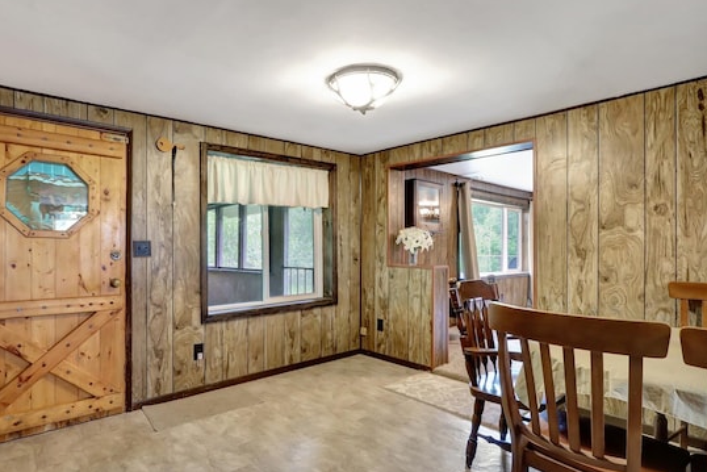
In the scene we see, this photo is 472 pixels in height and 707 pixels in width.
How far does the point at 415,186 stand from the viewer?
221 inches

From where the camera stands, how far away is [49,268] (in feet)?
9.09

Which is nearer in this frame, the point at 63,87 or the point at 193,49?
the point at 193,49

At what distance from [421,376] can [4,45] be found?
3950 mm

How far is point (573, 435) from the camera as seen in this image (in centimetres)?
141

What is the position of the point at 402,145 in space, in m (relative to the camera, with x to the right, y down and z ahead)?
(0.52, -0.98, 4.46)

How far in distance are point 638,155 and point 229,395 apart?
3614mm

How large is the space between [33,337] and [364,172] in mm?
3530

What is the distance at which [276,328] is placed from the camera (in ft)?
13.3

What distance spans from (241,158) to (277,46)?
192cm

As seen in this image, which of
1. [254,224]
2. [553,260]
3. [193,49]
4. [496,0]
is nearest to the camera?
[496,0]

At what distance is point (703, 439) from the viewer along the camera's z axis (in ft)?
6.77

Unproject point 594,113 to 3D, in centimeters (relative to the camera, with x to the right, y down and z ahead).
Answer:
(175, -89, 310)

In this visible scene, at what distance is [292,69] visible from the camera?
96.1 inches

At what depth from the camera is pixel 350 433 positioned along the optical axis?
2.80 metres

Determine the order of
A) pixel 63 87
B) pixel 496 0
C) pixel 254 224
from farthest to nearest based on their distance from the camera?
1. pixel 254 224
2. pixel 63 87
3. pixel 496 0

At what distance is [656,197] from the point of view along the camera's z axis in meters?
2.85

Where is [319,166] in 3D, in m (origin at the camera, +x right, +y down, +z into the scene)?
(-0.38, -0.76, 4.50)

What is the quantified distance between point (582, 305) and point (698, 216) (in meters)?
0.91

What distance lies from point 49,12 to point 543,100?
3.02 m

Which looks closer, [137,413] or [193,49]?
[193,49]

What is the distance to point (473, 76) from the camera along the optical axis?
2.61m
